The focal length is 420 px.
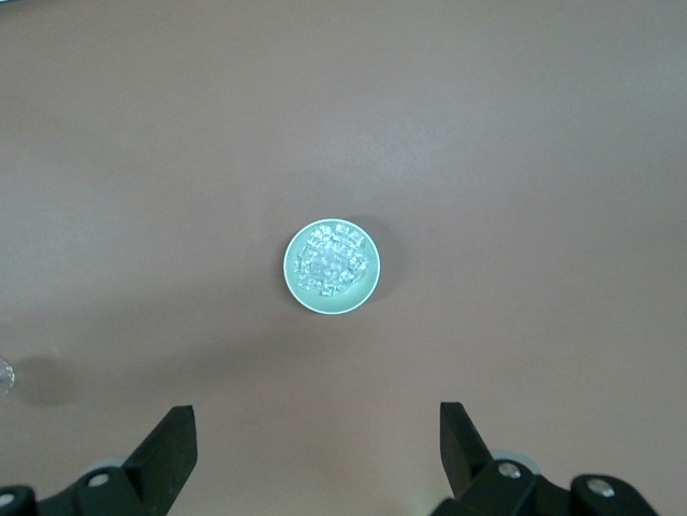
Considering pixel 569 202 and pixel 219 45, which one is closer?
pixel 219 45

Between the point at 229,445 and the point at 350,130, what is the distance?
1.732 feet

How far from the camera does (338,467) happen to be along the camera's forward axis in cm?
67.7

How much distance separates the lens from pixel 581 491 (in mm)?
95

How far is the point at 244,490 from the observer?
0.677 metres

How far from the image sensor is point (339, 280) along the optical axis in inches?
23.93

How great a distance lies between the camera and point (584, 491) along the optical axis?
0.094 meters

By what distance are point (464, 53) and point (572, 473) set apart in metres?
0.697

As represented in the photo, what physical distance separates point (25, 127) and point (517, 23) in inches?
28.45

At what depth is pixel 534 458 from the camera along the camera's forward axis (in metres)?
0.686

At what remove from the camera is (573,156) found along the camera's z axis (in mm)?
620

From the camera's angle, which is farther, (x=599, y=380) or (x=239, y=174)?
(x=599, y=380)

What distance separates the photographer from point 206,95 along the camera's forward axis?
0.591 m

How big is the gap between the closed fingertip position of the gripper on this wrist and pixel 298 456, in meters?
0.574

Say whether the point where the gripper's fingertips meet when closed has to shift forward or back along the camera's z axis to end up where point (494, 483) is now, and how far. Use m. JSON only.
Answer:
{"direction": "back", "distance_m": 0.064}

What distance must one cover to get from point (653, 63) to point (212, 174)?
668 millimetres

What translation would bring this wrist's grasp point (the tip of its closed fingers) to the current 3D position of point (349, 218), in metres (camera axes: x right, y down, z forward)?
(0.016, -0.121, 0.459)

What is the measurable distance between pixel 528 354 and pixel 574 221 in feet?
0.717

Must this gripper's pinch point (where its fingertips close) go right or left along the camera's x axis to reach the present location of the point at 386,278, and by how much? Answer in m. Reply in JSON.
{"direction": "right", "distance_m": 0.074}

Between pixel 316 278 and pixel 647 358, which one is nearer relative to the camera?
pixel 316 278

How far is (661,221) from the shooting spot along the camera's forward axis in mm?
638

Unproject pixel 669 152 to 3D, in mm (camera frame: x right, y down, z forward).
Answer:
(490, -163, 623)

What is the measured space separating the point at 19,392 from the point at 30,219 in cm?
27.2

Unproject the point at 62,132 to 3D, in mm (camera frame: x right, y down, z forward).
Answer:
(-408, -183, 592)

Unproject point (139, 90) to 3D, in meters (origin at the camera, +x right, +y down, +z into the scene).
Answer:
(-0.295, -0.241, 0.588)
